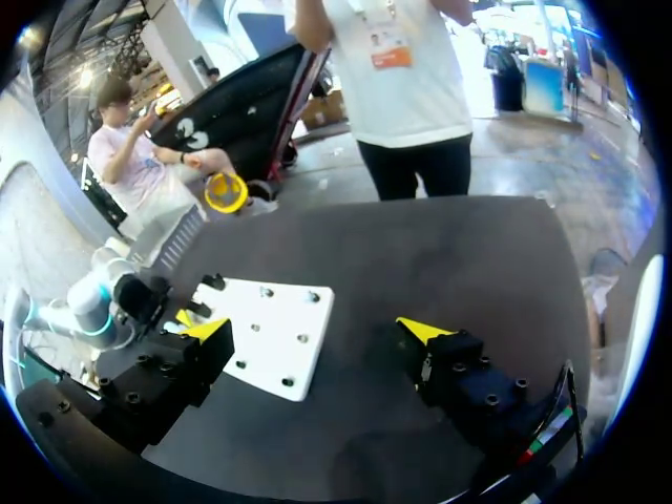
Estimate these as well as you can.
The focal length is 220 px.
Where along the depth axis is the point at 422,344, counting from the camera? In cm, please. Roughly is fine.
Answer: I'd estimate 8 centimetres.
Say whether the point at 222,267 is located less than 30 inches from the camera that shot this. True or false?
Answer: true
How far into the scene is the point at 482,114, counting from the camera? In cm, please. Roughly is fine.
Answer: Estimated at 183 centimetres.
